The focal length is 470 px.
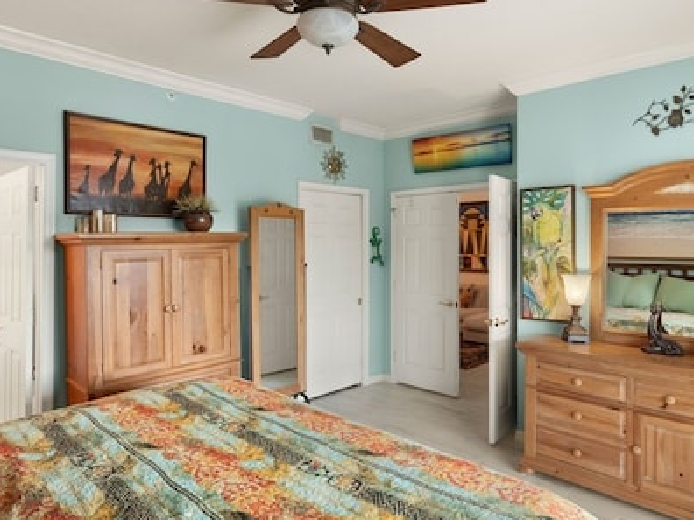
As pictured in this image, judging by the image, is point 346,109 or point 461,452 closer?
point 461,452

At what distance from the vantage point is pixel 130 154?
323 cm

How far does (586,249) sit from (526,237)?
0.42 meters

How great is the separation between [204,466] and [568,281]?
2429mm

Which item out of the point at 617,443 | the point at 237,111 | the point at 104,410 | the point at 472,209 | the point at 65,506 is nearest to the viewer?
the point at 65,506

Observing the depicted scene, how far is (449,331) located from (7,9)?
3.97m

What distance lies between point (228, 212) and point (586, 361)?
2.78 metres

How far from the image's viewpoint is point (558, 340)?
3.05 meters

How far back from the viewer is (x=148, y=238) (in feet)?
9.42

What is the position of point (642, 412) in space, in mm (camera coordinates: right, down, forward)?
(1623, 833, 2500)

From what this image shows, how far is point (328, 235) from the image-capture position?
4554 mm

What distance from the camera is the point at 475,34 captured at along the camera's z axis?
260 cm

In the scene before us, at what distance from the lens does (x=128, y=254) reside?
2849mm

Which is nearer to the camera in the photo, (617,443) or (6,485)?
(6,485)

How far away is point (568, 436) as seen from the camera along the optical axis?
2795mm

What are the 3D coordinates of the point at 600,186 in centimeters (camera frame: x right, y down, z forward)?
(167, -49, 298)

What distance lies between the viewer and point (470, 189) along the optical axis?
14.0 ft

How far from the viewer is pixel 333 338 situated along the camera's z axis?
4.63 m

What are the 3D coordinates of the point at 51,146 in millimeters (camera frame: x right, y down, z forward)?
(-1783, -697, 2921)

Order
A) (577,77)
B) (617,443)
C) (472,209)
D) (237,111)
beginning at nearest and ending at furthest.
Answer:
(617,443)
(577,77)
(237,111)
(472,209)

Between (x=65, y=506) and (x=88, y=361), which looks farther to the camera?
(x=88, y=361)

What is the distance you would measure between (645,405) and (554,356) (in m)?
0.53

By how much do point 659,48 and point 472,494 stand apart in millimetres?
2843
